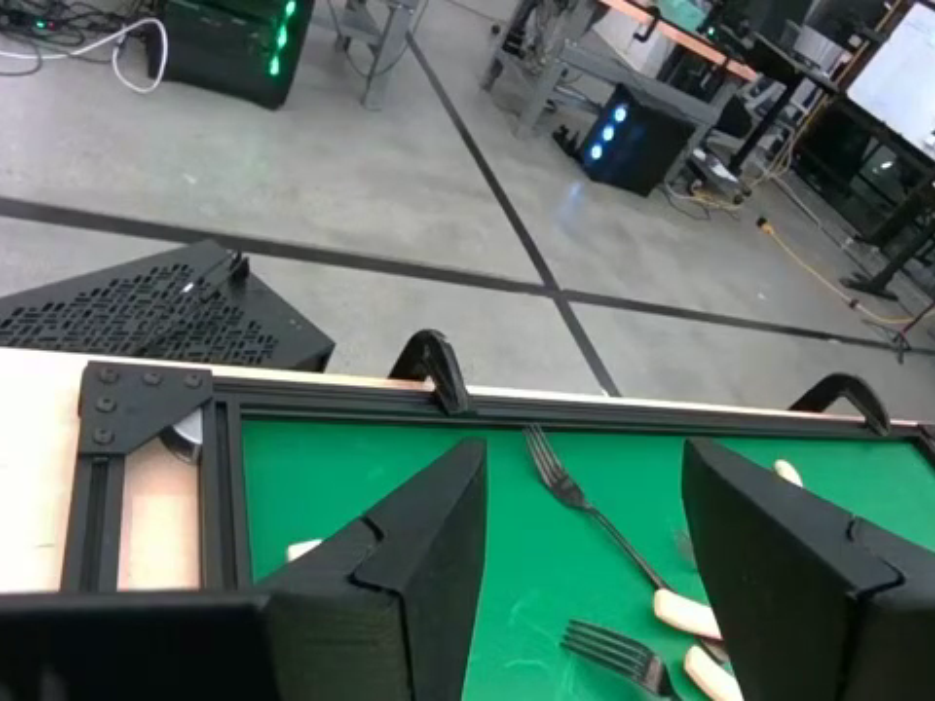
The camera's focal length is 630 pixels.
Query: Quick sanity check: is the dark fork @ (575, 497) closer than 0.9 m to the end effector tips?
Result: yep
